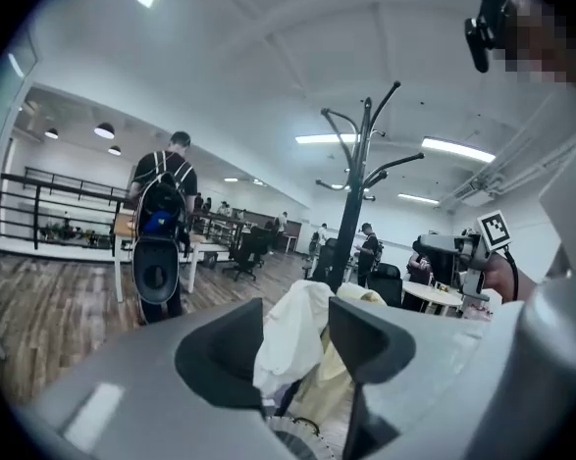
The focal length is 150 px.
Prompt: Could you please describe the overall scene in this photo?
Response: A wide-angle view from a gripper shows a large, bright indoor space with wood-look flooring, tables and office chairs. Pale fabric is between the dark gripper jaws, and a black stand with branching arms rises behind it. Several people are standing around the room, including one on the left wearing a backpack-like rig.

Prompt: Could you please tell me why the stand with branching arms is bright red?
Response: It isn't red; it's black.

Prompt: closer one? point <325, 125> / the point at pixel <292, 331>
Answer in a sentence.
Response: When point <325, 125> and the point at pixel <292, 331> are compared by distance to the camera, the closer is the point at pixel <292, 331>.

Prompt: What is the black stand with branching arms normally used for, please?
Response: Hanging coats and hats.

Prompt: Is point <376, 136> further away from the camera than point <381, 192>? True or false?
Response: false

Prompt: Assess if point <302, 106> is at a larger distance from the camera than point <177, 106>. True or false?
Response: true

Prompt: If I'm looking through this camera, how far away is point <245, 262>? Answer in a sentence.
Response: The range from the camera to point <245, 262> is 2.46 metres.

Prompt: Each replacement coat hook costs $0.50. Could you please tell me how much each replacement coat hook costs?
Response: Each replacement coat hook costs $0.50.

